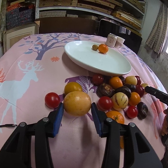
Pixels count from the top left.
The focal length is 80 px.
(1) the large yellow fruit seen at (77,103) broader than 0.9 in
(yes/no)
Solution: yes
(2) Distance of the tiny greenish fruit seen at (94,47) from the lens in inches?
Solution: 12.9 in
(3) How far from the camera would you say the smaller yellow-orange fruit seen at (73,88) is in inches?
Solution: 5.8 in
